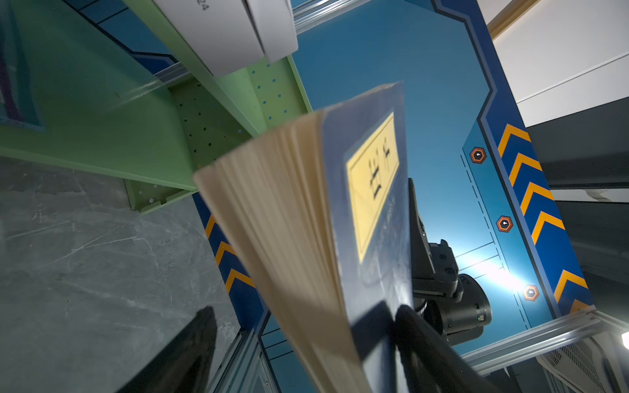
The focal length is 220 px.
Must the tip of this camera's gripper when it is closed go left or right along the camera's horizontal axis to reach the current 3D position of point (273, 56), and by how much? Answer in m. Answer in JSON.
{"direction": "left", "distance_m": 0.024}

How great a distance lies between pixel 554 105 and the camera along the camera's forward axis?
1.474 metres

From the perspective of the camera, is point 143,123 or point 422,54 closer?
point 143,123

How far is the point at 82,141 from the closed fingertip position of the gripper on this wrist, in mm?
265

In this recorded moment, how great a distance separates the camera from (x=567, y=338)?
0.593 meters

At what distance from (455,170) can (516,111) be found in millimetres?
227

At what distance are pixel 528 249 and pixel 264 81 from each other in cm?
81.1

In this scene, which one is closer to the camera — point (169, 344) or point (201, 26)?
point (169, 344)

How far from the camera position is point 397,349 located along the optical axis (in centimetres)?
9.5

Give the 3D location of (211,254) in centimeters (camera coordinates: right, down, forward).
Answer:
(-25.2, 15.4, 58.8)

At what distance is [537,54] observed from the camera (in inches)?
57.33

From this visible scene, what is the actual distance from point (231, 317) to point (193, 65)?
1.917ft

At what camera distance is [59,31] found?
9.09 inches

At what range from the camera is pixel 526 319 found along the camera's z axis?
625 millimetres

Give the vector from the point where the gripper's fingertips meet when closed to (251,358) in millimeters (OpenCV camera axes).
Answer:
(-146, 363, 494)

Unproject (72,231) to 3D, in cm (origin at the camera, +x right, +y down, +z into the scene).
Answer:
(-31.1, 4.8, 29.3)

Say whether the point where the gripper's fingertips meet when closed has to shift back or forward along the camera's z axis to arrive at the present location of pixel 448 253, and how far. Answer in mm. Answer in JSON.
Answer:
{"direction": "forward", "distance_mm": 128}

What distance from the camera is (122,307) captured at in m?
0.319

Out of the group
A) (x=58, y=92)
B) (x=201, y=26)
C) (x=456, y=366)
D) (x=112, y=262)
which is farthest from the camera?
(x=112, y=262)

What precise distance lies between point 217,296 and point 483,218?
75.0 cm

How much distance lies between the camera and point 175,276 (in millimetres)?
438

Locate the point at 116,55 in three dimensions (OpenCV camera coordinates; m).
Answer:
(-0.262, -0.177, 0.304)

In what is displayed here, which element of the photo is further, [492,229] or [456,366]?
[492,229]

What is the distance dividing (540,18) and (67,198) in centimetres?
234.5

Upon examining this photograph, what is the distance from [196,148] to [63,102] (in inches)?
7.88

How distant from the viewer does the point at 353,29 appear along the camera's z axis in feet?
2.111

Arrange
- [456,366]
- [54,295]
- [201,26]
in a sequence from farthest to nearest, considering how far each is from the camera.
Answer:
[54,295]
[201,26]
[456,366]
